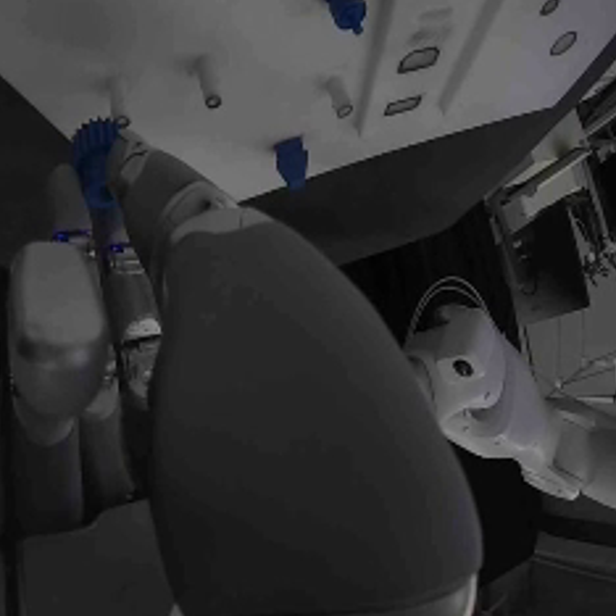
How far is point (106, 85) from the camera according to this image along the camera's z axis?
0.122m

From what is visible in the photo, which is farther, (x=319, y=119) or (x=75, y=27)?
(x=319, y=119)

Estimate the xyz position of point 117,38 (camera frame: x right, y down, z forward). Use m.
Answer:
(-0.067, -0.084, 0.104)

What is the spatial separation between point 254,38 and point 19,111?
10.9 cm

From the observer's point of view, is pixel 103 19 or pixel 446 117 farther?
pixel 446 117

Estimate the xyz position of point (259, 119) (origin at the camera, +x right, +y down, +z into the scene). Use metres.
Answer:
(-0.025, -0.087, 0.191)

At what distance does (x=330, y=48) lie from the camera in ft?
0.515

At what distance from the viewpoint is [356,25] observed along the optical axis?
0.123m

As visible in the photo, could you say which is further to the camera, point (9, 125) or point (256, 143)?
point (256, 143)

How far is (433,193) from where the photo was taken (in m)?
0.436

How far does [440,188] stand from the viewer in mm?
422

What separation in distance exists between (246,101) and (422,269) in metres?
1.331

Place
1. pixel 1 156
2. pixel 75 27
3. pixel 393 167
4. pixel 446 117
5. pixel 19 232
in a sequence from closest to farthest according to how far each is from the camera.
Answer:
pixel 75 27, pixel 1 156, pixel 19 232, pixel 446 117, pixel 393 167

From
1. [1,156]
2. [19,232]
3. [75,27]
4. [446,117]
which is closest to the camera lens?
[75,27]

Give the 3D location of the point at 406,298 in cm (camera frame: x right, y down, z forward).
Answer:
(38.2, -2.6, 136.8)

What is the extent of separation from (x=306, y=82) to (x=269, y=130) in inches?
1.50

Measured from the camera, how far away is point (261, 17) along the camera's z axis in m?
0.126

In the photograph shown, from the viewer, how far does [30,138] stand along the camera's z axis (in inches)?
4.89

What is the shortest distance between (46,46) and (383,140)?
0.232 meters

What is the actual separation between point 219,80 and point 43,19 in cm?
8.5

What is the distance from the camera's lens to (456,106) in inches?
9.02

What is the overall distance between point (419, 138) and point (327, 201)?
106 millimetres

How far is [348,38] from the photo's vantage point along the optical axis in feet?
0.506
